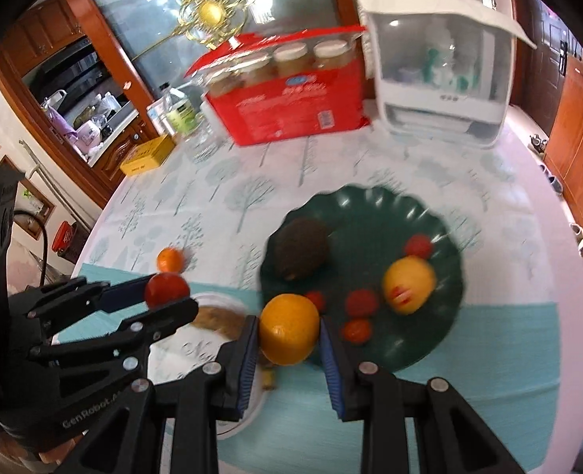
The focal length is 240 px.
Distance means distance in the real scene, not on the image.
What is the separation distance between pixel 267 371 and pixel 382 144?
16.19 inches

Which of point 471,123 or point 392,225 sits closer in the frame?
point 392,225

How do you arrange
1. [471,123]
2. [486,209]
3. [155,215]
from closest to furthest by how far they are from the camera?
[486,209] < [471,123] < [155,215]

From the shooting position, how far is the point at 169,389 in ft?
0.21

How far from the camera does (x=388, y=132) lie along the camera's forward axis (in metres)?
0.42

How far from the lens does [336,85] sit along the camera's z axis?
0.36m

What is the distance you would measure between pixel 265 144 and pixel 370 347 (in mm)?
434

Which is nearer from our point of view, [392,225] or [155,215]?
[392,225]

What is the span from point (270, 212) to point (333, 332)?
290 mm

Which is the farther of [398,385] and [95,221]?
[95,221]

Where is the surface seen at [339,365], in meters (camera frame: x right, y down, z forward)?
(0.018, 0.046, 0.078)

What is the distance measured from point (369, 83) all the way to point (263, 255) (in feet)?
1.58

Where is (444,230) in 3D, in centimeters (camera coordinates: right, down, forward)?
(18.7, -1.2, 25.3)

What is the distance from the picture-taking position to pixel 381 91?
0.34 m

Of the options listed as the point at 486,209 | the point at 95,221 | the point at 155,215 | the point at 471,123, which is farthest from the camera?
the point at 95,221

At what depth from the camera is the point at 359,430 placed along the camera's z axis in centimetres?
18.0

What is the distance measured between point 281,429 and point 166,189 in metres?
0.54

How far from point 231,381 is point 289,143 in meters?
0.47

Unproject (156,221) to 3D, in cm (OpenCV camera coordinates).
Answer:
(-28.3, -3.7, 45.2)

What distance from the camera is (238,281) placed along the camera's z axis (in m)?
0.32

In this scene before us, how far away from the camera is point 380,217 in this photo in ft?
0.99

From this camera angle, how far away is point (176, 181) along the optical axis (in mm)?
515

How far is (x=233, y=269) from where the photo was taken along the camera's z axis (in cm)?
33.4
